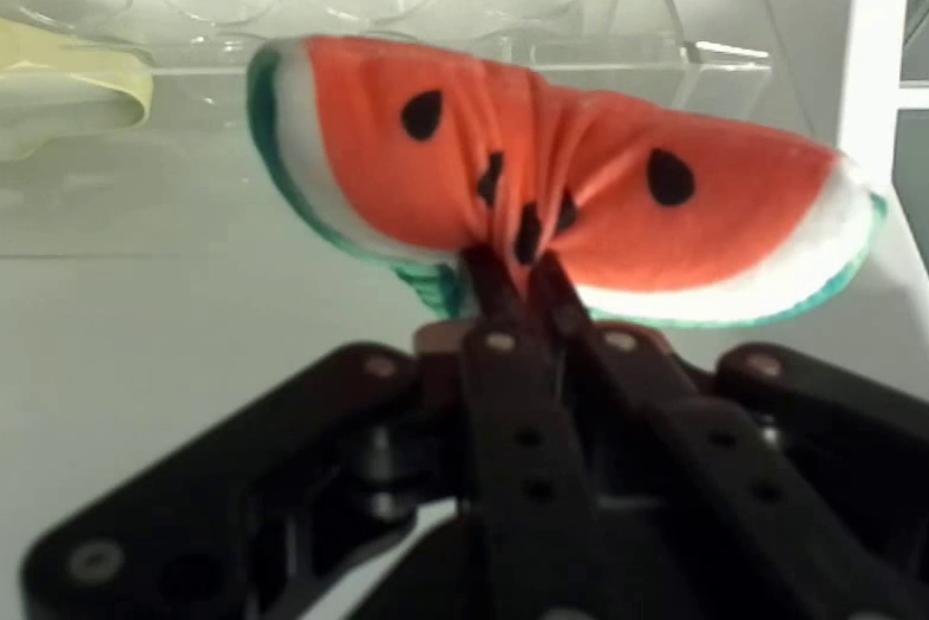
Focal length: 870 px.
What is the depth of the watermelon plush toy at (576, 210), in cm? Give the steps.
Physical size ≈ 11.2 cm
Endpoints: (252, 138), (852, 273)
Size in pixels = √((852 - 252)² + (273 - 138)²) = 615 px
Distance from the camera = focal length × physical size / size in pixels = 870 × 11.2 / 615 = 15.8 cm
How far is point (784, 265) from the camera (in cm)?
15.3
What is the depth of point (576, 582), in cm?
7.4
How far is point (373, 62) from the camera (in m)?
0.166
